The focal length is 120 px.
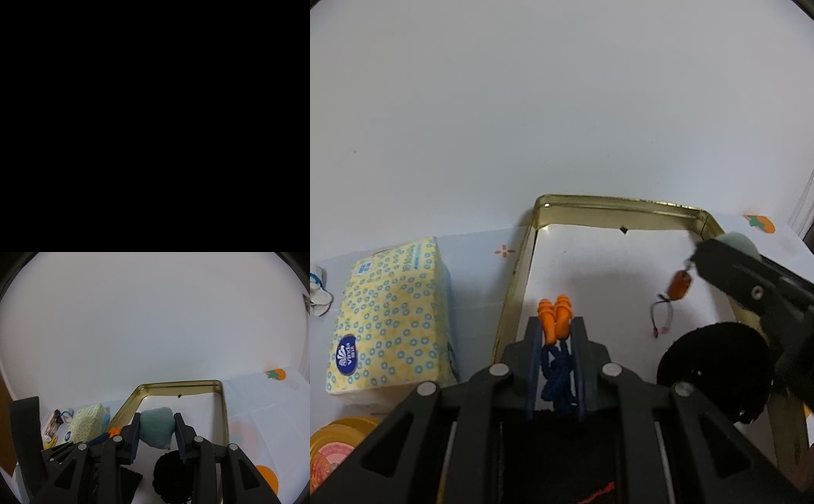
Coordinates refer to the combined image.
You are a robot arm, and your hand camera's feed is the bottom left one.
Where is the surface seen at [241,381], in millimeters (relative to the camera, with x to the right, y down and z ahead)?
(226, -7, 259)

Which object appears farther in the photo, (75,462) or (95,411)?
(95,411)

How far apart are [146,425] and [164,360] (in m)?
0.195

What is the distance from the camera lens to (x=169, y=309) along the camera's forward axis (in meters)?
0.206

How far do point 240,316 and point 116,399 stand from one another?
41.6cm

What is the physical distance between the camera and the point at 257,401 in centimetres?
19.7

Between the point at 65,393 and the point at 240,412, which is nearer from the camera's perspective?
the point at 240,412

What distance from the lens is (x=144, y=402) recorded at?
29.7 cm

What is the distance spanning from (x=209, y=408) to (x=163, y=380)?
0.443ft

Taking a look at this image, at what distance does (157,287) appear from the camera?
0.597 feet

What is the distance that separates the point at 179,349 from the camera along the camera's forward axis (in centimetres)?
25.2

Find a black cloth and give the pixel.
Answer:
(129, 477)

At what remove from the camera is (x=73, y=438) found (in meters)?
0.190

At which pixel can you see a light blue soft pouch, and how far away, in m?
[156, 430], 0.099 m

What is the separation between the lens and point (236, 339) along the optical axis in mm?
217

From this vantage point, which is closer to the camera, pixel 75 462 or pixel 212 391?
pixel 75 462

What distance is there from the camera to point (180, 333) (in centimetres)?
23.3

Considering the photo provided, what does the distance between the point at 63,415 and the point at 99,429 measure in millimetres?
240

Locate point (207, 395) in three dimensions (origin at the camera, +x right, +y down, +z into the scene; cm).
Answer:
(11.7, 2.5, 25.6)
